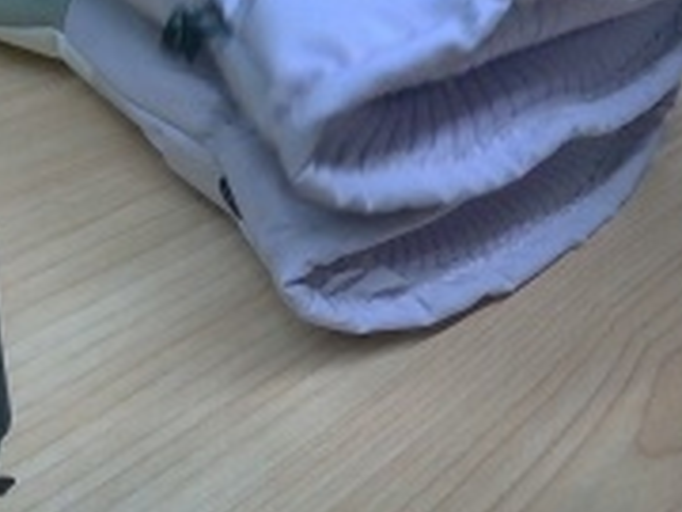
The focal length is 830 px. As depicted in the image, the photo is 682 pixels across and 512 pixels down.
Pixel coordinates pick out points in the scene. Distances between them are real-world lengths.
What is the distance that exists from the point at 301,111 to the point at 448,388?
0.062 m

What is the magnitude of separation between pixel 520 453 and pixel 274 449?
45 millimetres

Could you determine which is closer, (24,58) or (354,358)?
(354,358)

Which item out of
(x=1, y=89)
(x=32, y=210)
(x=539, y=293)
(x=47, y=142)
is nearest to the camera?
(x=539, y=293)

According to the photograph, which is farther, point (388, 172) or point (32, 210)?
point (32, 210)

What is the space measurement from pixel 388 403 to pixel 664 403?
5.3 centimetres

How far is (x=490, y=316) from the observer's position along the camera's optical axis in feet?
0.581

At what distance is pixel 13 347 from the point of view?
17.2 centimetres

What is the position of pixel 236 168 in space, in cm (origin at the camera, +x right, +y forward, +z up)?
(-2.2, 17.3, 1.8)

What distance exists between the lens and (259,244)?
164 millimetres

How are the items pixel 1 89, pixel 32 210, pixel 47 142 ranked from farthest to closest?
1. pixel 1 89
2. pixel 47 142
3. pixel 32 210

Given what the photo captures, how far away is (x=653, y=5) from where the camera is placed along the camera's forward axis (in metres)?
0.173

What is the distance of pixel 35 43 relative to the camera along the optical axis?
0.250 metres

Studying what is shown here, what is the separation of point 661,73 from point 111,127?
0.147 metres

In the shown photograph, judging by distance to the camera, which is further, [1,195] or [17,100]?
[17,100]

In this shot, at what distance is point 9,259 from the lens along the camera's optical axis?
7.59 inches

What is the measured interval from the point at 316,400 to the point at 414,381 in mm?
20

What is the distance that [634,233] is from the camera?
0.644 ft

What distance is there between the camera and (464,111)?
163 millimetres

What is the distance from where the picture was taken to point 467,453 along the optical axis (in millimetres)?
151

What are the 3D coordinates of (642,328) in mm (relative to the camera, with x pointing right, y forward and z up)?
(63, 174, -15)

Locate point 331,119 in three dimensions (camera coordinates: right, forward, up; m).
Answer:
(-0.002, 0.142, 0.024)

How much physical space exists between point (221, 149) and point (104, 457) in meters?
0.069
